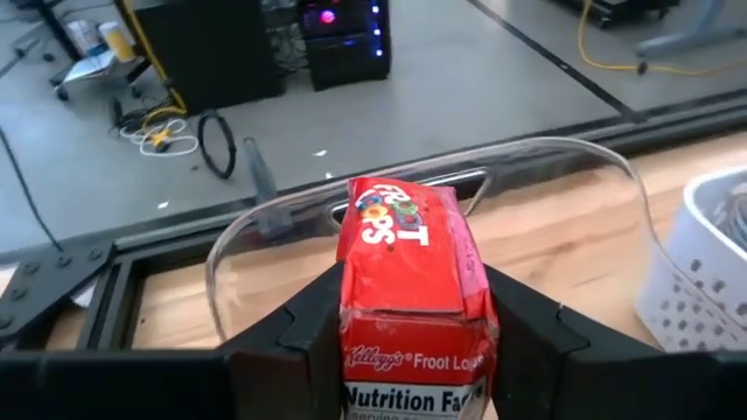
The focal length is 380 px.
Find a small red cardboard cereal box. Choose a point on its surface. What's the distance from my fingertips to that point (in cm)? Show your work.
Where the fingertips would meet: pixel (411, 279), depth ≈ 11.0 cm
Small red cardboard cereal box: pixel (418, 319), depth ≈ 7.6 cm
Ahead = object depth - fingertip depth = 7.6 - 11.0 = -3.4 cm
Right of the fingertips ≈ -0.2 cm
Down from the fingertips ≈ 0.2 cm
Straight-line distance = √(ahead² + right² + down²) = √((-3.4)² + (-0.2)² + 0.2²) = 3.4 cm
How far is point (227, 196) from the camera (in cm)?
163.4
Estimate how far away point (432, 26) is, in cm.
275.4
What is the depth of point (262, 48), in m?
2.005
